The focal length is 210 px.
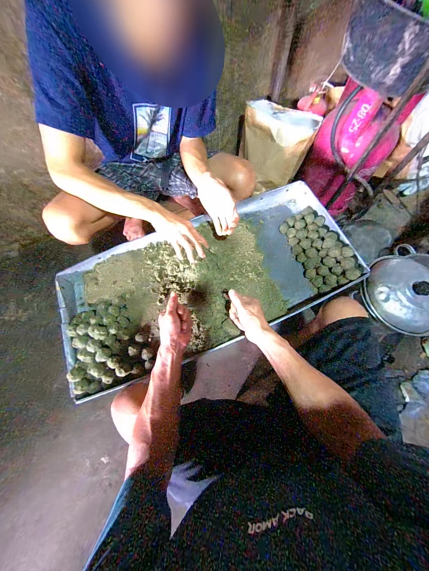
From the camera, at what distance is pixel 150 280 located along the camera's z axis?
23.66 inches

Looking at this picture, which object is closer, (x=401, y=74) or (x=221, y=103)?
(x=401, y=74)

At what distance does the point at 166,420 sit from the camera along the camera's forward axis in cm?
40.2

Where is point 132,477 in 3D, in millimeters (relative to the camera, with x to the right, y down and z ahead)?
(-133, 311, 334)

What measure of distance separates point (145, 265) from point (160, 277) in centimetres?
6.6

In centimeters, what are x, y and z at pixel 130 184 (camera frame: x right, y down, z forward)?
(-28.1, -34.0, 69.2)

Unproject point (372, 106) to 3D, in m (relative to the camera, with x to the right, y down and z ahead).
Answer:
(0.502, -0.571, 0.658)

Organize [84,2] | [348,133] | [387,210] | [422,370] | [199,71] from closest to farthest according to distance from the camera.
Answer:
[84,2], [199,71], [348,133], [422,370], [387,210]

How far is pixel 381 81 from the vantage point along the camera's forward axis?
1.904 ft

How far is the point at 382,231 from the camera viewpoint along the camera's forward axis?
1076 mm

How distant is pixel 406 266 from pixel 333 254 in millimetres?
297

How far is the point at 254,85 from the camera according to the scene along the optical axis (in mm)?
868

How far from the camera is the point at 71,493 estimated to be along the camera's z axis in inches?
30.06

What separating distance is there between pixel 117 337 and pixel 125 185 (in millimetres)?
494

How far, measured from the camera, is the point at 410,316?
2.014 feet

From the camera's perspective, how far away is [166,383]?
41.9 centimetres

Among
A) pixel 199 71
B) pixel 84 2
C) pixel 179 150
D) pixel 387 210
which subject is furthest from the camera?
pixel 387 210

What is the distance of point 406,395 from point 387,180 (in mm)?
962

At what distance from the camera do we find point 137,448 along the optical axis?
0.37 meters

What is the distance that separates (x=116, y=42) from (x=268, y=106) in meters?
0.67

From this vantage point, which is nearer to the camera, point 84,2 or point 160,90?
point 84,2

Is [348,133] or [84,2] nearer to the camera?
[84,2]

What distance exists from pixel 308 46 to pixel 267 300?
106.0 cm
